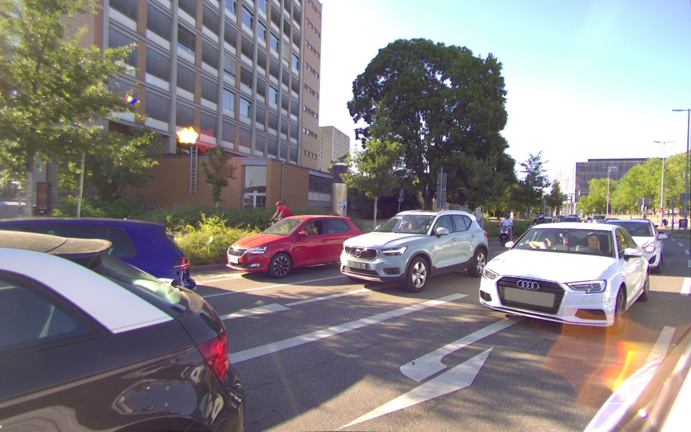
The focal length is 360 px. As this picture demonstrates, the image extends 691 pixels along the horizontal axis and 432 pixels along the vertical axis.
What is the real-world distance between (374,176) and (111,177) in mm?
20249

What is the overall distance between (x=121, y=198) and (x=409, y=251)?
2402cm

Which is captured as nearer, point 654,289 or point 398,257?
point 398,257

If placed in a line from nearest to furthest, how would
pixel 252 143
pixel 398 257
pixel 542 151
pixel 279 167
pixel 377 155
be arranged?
1. pixel 398 257
2. pixel 377 155
3. pixel 279 167
4. pixel 542 151
5. pixel 252 143

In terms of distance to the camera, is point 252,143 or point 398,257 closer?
point 398,257

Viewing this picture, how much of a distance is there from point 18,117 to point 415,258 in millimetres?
8300

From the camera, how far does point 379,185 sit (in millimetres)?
16478

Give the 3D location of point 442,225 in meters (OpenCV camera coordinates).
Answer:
(2.45, 0.32, 8.62)

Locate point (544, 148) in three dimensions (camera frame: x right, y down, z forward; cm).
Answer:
(1824, -542, 3197)

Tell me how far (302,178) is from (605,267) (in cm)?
2835

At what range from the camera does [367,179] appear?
16.1 m

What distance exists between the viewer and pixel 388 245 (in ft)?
22.6

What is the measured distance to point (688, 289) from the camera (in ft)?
23.8

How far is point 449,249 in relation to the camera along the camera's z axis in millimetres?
7855

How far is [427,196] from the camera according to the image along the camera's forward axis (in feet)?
143

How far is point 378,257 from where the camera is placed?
6923 mm

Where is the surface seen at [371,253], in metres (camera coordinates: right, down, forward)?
(0.60, 0.78, 7.02)

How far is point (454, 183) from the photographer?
33151mm

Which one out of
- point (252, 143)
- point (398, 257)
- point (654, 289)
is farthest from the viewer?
point (252, 143)

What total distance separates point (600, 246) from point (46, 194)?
3043 cm

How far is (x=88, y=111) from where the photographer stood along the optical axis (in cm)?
907

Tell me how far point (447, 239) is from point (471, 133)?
1077 inches
